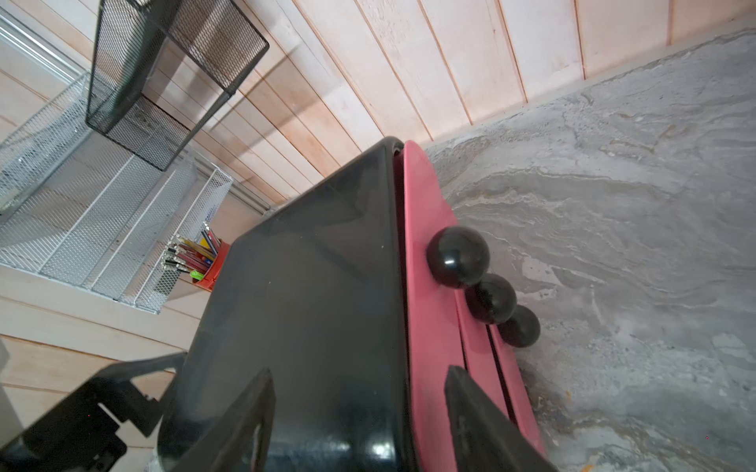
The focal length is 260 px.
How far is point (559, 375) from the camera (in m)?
0.207
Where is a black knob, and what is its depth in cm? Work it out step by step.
Location: (458, 256)
Opposite edges: (428, 265), (487, 248)
Span in the image = sqrt((487 - 428)^2 + (265 - 248)^2) = 61 px
Physical span ≈ 3.1 cm
Distance from the camera = focal length * physical span / span in the image = 260 * 3.1 / 61 = 13.2 cm
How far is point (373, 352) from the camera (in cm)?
11.1
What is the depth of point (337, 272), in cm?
14.9
